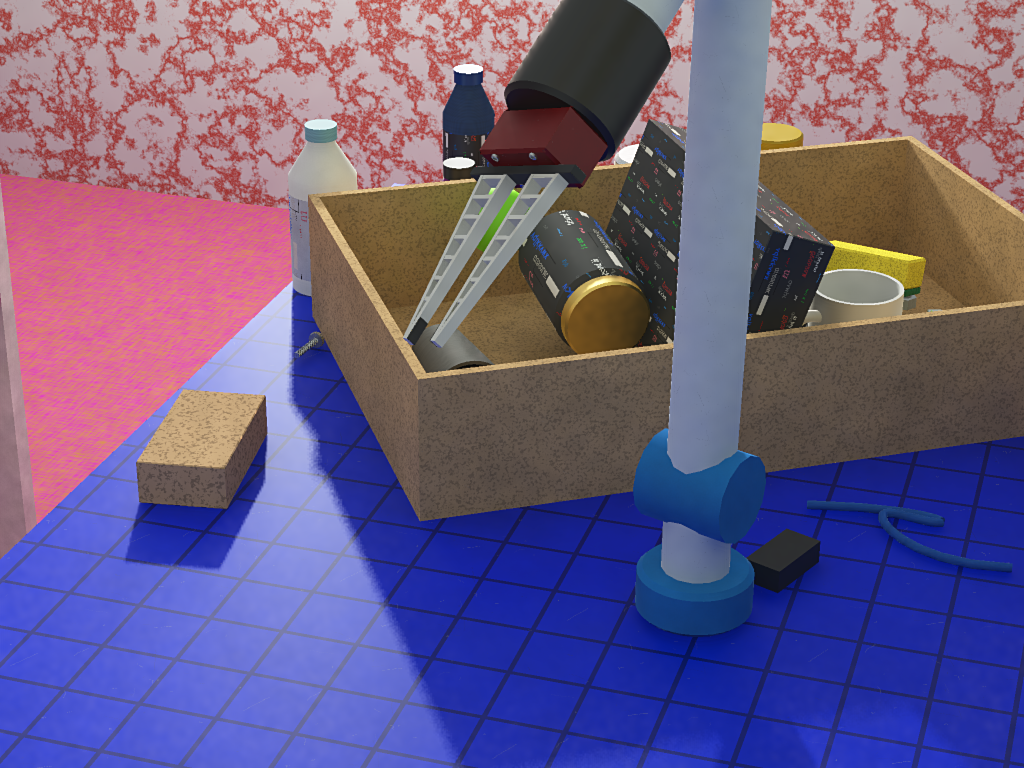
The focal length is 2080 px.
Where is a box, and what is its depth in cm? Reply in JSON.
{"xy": [202, 449], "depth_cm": 161.4}
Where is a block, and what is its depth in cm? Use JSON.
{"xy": [784, 559], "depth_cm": 150.5}
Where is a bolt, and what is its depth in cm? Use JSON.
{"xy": [313, 342], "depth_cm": 185.9}
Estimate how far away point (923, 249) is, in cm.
202.3
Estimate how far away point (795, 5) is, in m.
4.115
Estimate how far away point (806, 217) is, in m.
2.032
